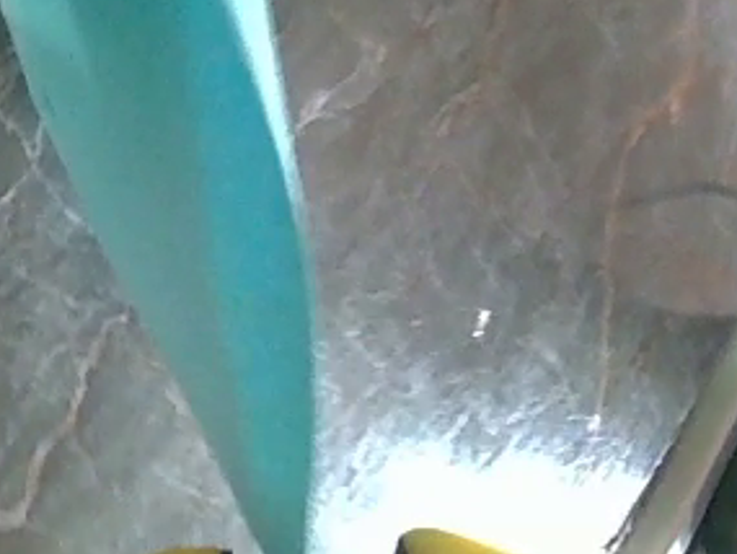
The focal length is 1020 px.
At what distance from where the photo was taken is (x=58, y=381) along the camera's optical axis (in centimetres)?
10.1

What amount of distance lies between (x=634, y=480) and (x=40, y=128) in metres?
0.179

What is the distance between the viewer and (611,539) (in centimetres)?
23.0

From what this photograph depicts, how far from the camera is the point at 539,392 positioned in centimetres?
19.4

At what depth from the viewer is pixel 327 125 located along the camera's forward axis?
133 mm

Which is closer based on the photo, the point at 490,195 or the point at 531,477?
the point at 490,195

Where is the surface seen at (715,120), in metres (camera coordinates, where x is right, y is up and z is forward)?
(0.089, 0.041, 0.266)

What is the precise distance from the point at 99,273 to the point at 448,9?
0.077m

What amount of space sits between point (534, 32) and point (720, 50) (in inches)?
4.23

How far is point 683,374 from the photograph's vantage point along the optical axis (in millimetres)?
261

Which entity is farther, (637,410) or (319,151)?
(637,410)

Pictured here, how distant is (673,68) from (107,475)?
17.8 cm

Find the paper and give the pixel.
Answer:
[148, 78]

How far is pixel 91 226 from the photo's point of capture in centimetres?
10.1

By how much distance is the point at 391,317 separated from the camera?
0.150 m

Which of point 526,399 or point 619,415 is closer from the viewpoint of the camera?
point 526,399

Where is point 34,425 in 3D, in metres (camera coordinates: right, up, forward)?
(-0.033, -0.015, 0.099)

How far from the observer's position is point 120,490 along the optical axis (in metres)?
0.109
